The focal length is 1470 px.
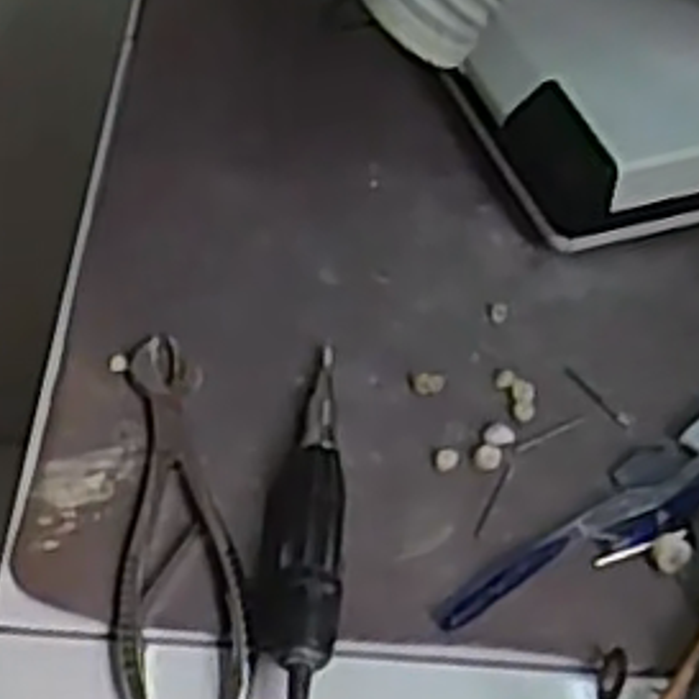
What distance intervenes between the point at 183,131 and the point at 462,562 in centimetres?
30.0

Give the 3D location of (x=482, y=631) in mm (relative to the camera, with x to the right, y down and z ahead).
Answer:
(56, 119, 615)

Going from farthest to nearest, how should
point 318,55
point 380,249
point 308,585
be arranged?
point 318,55, point 380,249, point 308,585

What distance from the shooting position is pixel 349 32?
85.0 cm

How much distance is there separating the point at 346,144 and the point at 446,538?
0.851 feet

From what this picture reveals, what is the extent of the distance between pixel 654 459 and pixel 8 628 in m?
0.299

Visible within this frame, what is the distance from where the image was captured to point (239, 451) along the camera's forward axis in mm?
670

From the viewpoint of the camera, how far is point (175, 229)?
0.769m

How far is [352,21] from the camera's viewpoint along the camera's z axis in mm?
866

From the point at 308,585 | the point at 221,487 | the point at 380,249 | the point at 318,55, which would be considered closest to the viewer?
the point at 308,585

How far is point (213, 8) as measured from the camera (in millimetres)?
889

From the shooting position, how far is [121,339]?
0.716 meters

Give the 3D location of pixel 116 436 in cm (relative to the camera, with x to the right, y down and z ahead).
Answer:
(-10.7, 4.0, 67.5)

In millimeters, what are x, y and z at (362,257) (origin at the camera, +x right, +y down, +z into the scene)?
(7, -48, 765)

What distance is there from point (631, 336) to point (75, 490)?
0.932ft

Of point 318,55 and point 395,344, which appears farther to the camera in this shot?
point 318,55

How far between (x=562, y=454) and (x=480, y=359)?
0.066 meters

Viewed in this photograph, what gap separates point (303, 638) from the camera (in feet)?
1.922

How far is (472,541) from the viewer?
64.9 centimetres

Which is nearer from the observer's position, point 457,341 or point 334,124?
point 457,341

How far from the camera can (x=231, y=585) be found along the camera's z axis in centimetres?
62.0

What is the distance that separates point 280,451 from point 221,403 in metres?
0.041

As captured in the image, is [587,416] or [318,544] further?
[587,416]
